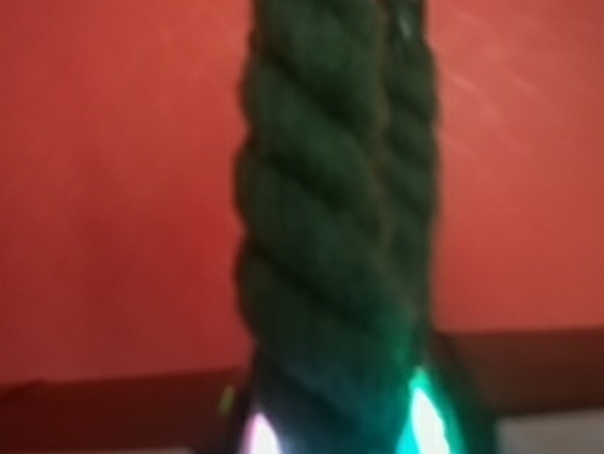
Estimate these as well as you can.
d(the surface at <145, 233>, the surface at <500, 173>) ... 64 millimetres
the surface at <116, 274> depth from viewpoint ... 108 millimetres
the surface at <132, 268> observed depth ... 108 millimetres
